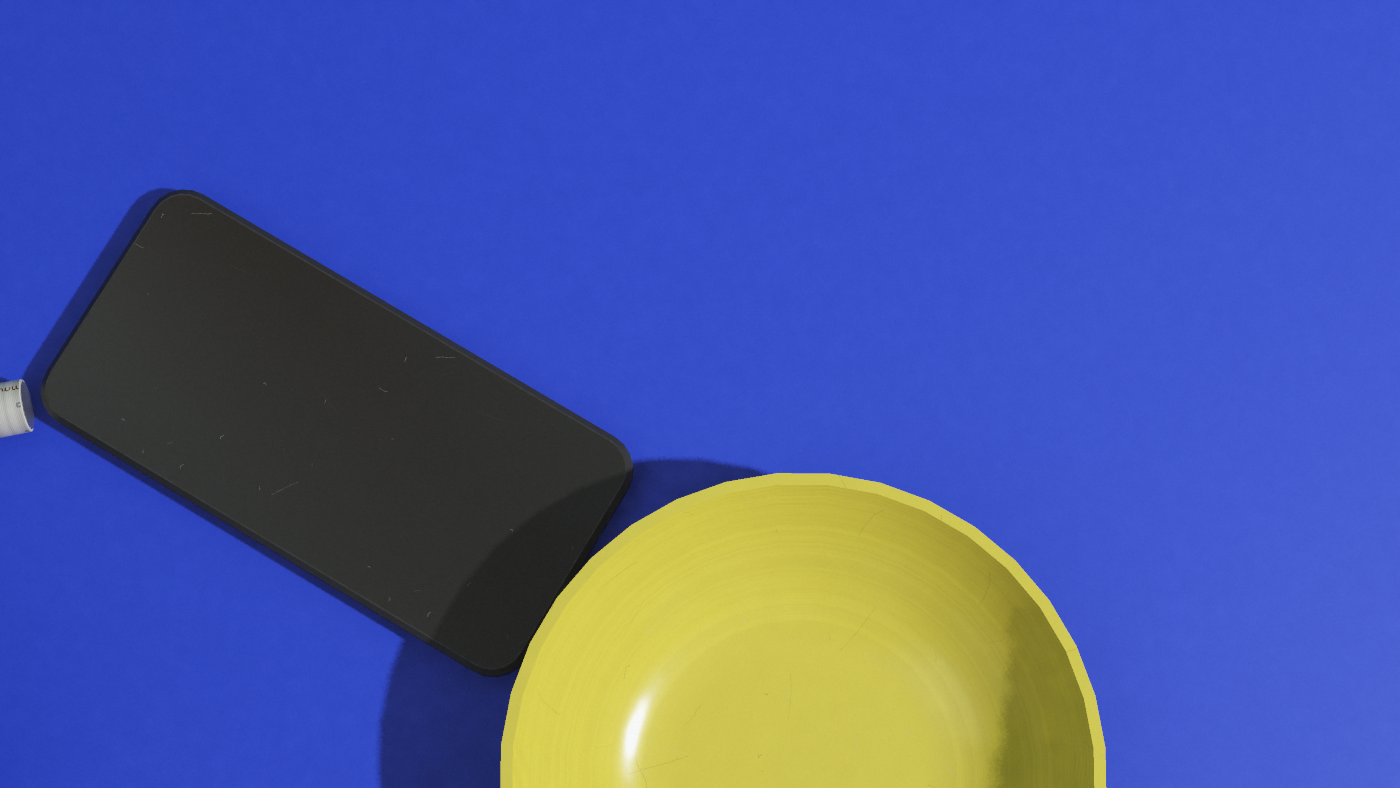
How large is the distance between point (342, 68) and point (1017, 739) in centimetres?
25.7

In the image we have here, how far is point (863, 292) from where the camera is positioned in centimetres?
78.2

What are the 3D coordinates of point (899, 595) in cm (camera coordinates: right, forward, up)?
(5.2, 75.6, -5.3)

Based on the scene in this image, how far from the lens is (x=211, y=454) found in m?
0.766

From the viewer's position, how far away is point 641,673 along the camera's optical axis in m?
0.756

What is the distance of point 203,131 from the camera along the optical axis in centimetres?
79.0

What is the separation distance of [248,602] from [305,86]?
14.2 centimetres

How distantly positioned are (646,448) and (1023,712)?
0.400 ft

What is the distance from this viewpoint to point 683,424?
2.545ft

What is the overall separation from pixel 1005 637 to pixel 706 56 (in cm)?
17.9

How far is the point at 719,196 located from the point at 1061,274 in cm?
9.5

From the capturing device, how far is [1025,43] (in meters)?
0.794

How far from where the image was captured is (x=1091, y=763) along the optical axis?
72.6cm

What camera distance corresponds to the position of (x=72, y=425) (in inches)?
30.24

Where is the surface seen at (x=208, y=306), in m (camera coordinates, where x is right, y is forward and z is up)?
(-0.131, 0.773, 0.023)

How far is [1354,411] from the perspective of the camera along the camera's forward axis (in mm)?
776

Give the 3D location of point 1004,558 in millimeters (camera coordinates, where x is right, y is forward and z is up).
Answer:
(77, 734, -42)

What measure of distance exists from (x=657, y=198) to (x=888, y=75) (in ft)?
0.236

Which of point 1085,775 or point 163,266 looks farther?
point 163,266
